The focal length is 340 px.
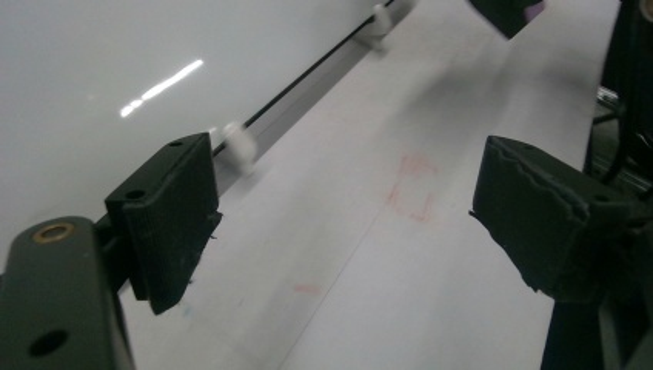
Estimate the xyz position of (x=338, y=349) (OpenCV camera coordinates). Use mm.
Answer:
(5, 78, 158)

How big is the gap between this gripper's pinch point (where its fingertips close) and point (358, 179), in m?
0.107

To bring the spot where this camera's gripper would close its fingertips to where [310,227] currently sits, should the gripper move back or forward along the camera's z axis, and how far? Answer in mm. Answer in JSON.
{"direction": "forward", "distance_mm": 83}

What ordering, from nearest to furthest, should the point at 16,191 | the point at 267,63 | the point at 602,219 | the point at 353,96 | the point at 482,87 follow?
1. the point at 602,219
2. the point at 16,191
3. the point at 267,63
4. the point at 353,96
5. the point at 482,87

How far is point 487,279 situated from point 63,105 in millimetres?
219

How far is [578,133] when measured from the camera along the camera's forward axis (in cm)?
27.1

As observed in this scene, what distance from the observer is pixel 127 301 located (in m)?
0.156

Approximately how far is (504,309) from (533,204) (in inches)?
5.11

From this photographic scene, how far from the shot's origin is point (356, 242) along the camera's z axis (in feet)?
0.623

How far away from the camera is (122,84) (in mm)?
142

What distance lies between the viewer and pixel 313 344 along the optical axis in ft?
0.518

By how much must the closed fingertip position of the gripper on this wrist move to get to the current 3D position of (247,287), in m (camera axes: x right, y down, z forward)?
(-0.045, 0.056, 0.060)

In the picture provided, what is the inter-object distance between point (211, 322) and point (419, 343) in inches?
3.99

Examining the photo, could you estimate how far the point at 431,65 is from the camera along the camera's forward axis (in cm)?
29.2

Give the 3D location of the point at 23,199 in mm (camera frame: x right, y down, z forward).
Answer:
(-111, 5, 122)

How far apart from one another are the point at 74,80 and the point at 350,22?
0.604ft

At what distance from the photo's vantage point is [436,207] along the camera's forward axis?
21.1 cm

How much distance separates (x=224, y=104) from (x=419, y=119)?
14.6 cm

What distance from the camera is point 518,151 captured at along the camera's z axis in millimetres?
86

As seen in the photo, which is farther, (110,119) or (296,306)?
(296,306)

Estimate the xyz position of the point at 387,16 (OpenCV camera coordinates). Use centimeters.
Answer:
(4.9, -13.7, 26.9)

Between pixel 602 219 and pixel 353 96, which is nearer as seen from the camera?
pixel 602 219

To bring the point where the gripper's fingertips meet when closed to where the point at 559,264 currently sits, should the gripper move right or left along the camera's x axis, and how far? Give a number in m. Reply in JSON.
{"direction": "right", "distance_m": 0.046}

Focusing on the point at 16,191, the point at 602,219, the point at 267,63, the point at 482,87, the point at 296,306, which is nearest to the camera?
the point at 602,219

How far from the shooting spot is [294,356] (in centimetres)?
15.4

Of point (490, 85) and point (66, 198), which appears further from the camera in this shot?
point (490, 85)

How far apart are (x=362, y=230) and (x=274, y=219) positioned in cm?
5.1
